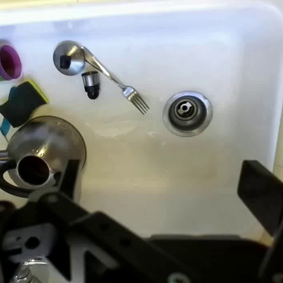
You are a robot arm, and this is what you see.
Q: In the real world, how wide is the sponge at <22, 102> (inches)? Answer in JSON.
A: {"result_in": 3.0}
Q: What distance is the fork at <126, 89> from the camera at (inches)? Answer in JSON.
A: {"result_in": 27.1}
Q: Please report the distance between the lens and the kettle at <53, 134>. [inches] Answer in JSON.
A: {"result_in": 27.1}
